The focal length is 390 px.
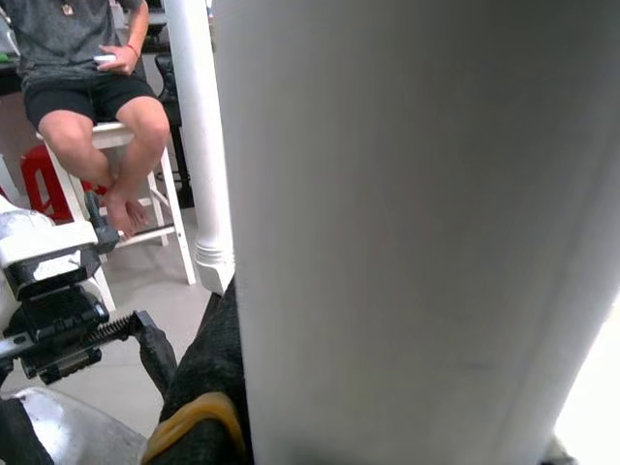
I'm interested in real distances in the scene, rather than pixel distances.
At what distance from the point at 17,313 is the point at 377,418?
248mm

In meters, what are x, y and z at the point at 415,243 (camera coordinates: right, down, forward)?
(0.014, 0.002, 0.052)

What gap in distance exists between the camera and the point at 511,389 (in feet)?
0.196

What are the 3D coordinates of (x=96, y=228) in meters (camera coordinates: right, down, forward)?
(-0.129, 0.001, 0.236)

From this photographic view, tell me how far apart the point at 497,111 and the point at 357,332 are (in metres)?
0.035

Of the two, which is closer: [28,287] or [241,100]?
[241,100]

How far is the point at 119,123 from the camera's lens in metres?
1.178

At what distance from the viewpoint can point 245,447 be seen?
0.069m

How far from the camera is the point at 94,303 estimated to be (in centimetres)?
24.2

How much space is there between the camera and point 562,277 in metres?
0.053

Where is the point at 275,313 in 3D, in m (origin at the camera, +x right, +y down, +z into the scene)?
(-0.005, 0.014, 0.061)

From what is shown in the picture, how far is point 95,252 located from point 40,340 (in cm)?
5.7

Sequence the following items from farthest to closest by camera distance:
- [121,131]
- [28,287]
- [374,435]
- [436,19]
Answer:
1. [121,131]
2. [28,287]
3. [374,435]
4. [436,19]

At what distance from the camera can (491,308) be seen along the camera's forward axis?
0.054 metres

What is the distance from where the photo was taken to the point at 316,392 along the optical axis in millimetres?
64

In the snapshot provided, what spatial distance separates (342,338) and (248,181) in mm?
27

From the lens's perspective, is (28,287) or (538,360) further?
(28,287)

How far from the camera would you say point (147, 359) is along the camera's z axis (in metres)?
0.263

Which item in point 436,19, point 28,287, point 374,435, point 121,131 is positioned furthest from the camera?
point 121,131

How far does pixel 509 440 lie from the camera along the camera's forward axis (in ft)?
0.211

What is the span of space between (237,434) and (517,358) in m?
0.047

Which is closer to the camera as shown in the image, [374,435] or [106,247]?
[374,435]
